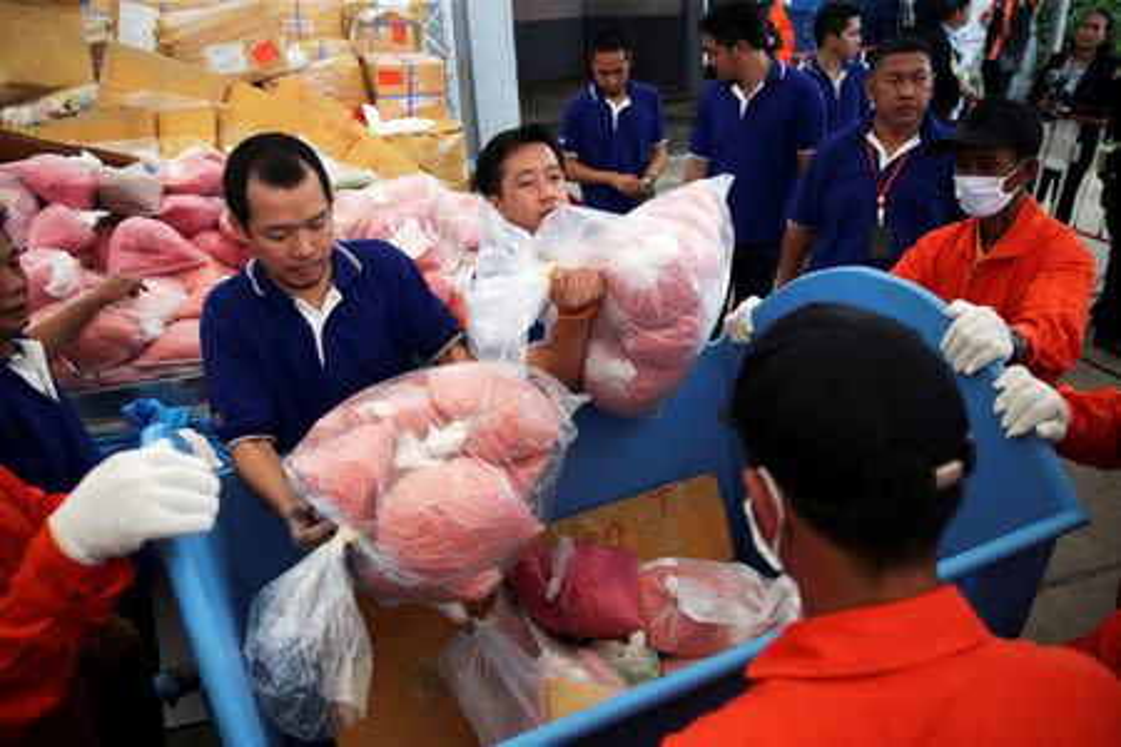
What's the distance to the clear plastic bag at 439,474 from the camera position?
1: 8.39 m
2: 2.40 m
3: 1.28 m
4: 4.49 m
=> 3: 1.28 m
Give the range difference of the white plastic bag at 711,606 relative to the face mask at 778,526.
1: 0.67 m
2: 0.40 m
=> 1: 0.67 m
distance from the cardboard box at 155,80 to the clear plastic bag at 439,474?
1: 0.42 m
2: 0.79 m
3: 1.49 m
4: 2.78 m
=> 4: 2.78 m
